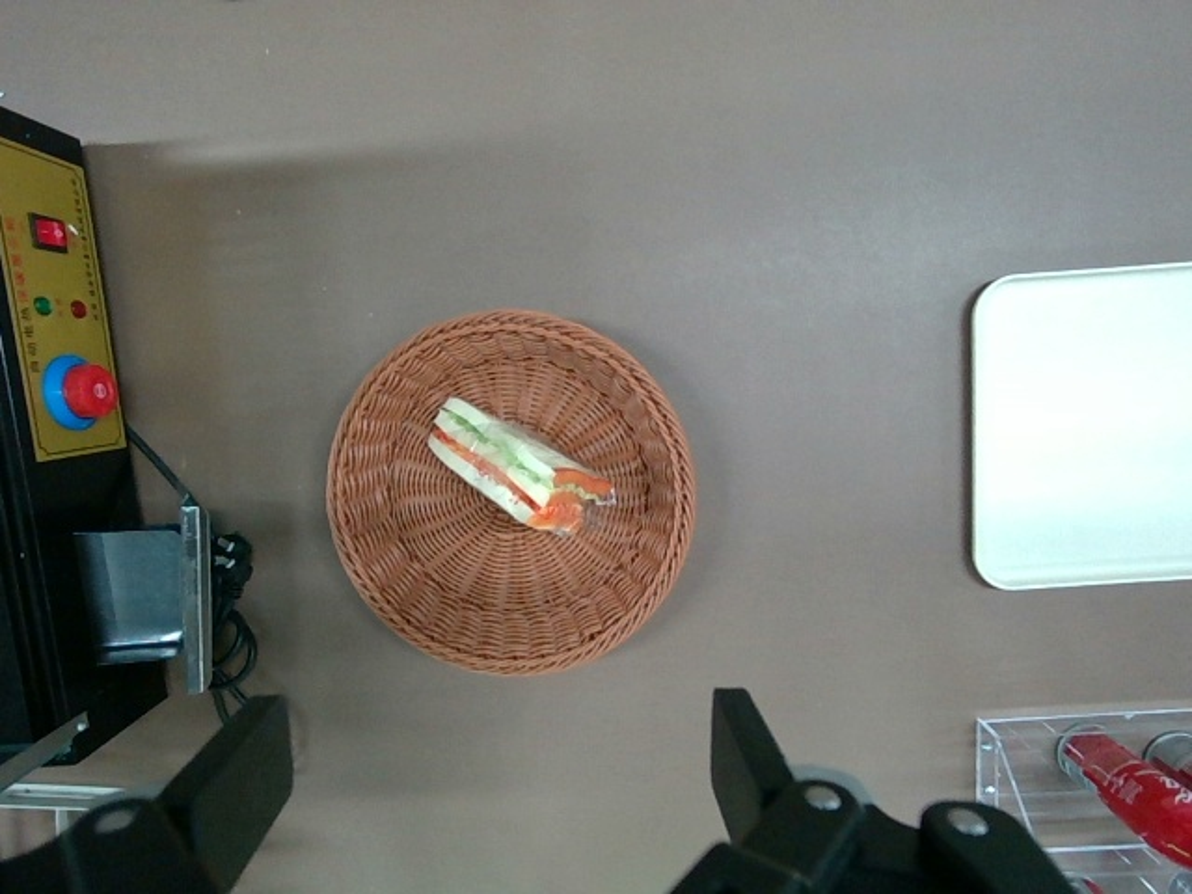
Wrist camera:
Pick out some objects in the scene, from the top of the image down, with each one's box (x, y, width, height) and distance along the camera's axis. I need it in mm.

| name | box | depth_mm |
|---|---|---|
| black yellow control box | [0, 110, 164, 652] | 544 |
| white tray | [972, 263, 220, 327] | 596 |
| round wicker basket | [328, 311, 367, 363] | 616 |
| wrapped sandwich | [428, 397, 187, 138] | 493 |
| metal bracket | [76, 497, 136, 198] | 574 |
| red soda can | [1056, 726, 136, 142] | 540 |
| metal bracket | [0, 782, 123, 52] | 661 |

